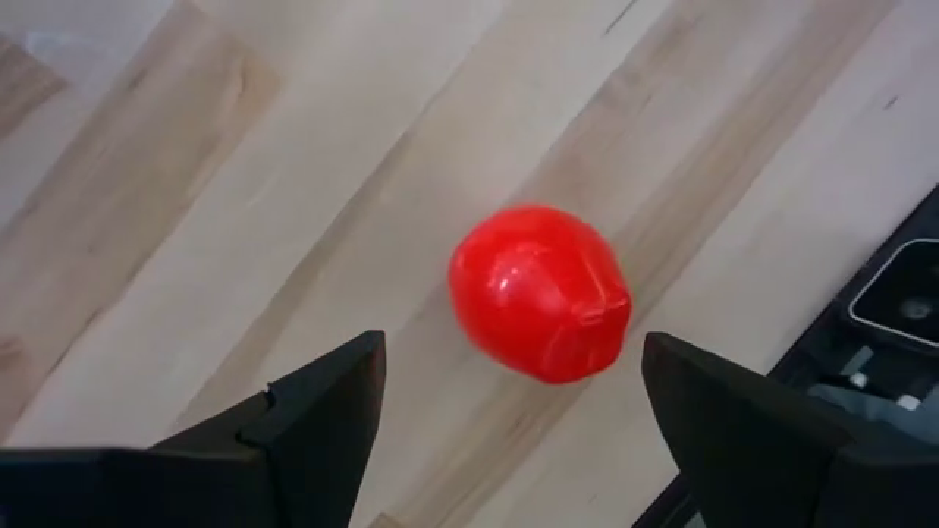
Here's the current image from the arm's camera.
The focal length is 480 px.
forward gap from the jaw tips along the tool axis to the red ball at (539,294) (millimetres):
32
